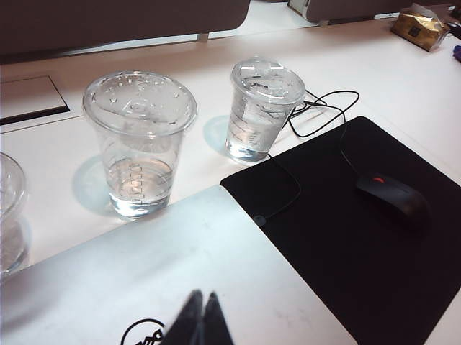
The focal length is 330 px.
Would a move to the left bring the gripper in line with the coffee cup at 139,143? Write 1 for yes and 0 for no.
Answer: 1
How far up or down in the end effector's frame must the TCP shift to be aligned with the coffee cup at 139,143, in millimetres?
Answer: down 33
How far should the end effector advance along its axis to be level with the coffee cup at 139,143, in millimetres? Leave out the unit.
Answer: 191
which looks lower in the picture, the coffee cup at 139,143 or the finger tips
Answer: the finger tips
